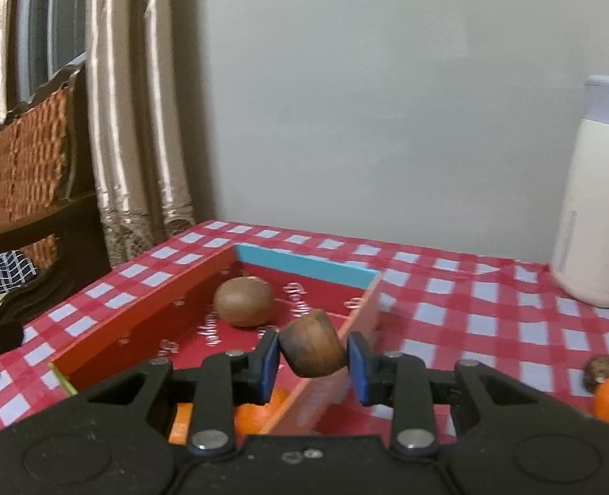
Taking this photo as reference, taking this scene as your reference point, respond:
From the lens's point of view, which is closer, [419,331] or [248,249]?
[419,331]

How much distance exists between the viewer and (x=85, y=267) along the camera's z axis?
705 mm

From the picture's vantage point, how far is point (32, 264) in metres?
0.738

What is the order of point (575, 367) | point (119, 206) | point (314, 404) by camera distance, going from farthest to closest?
point (119, 206), point (575, 367), point (314, 404)

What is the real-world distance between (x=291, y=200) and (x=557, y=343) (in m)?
0.473

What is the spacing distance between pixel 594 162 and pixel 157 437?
42.3 cm

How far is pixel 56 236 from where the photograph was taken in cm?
66.5

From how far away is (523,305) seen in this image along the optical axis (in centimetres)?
32.6

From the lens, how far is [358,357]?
107 millimetres

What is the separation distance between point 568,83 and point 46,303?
103.4cm

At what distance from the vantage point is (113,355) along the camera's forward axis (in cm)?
24.6

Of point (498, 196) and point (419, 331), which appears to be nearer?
point (419, 331)

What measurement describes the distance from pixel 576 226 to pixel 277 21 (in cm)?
53.4

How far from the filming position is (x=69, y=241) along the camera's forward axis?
26.54 inches

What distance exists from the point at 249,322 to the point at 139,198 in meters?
0.421

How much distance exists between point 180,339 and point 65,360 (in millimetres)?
122

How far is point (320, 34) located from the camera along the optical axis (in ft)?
1.561

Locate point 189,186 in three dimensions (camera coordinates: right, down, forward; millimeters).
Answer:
(-248, -133, 718)

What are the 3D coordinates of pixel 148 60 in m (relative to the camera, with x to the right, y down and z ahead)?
(-0.290, -0.346, 0.534)

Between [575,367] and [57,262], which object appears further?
[57,262]

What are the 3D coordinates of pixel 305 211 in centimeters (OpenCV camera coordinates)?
(0.2, -6.3, 60.7)

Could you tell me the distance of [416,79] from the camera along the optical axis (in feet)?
1.445

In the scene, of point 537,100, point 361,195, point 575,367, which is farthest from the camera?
point 361,195
